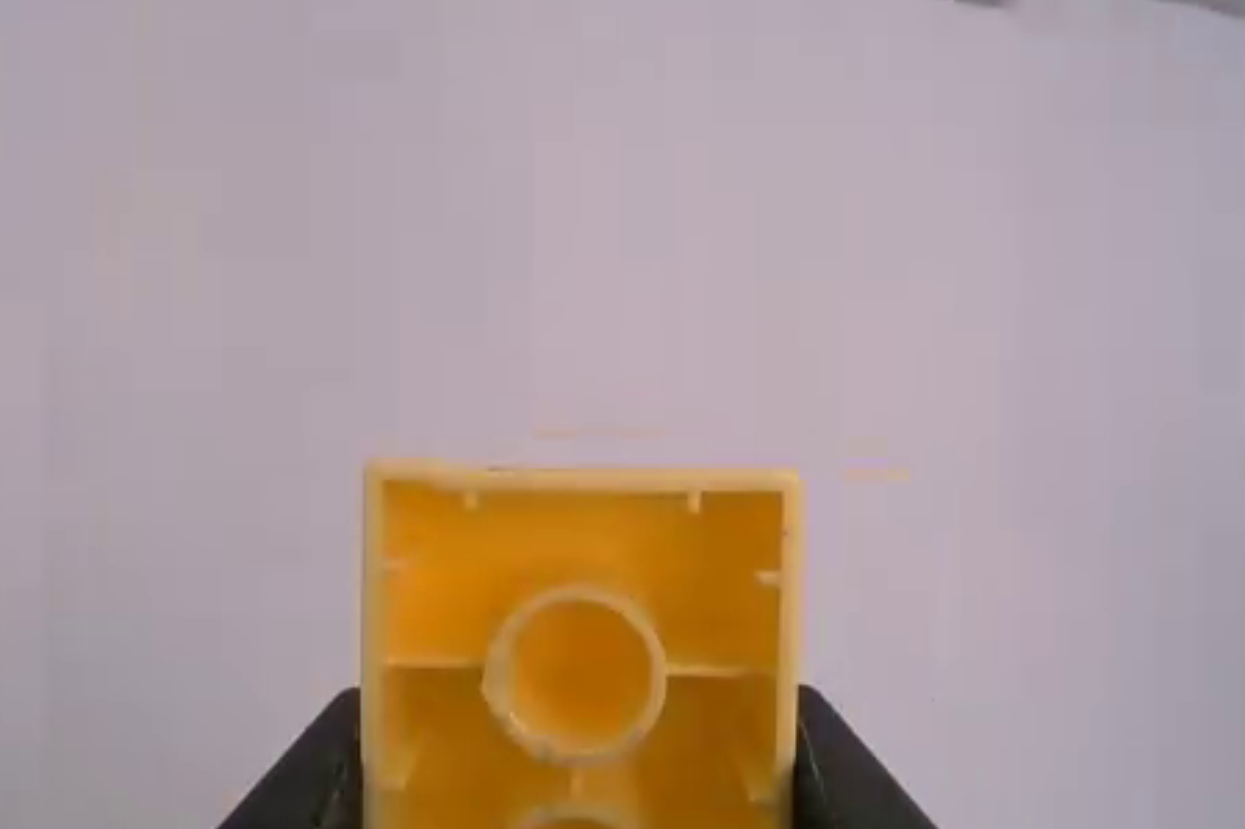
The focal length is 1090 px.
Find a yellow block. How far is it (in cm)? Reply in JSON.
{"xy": [578, 719], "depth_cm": 7.5}
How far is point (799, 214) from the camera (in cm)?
37.6
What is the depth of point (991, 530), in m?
0.339
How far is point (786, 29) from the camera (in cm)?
41.8
